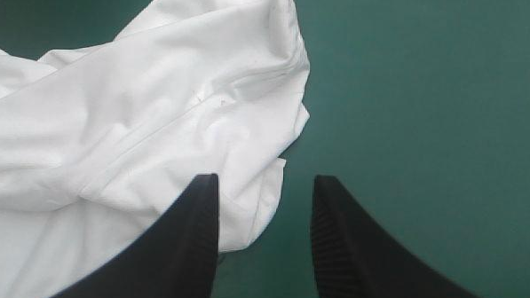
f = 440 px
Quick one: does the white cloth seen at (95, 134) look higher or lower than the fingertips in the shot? In the shot, the white cloth seen at (95, 134) appears higher than the fingertips.
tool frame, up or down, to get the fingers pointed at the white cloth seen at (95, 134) It's down.
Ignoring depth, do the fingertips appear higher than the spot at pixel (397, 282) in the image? Yes.
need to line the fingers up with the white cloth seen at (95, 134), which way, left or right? Left, as far as I can tell.
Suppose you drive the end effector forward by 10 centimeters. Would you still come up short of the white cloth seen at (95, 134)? Yes.
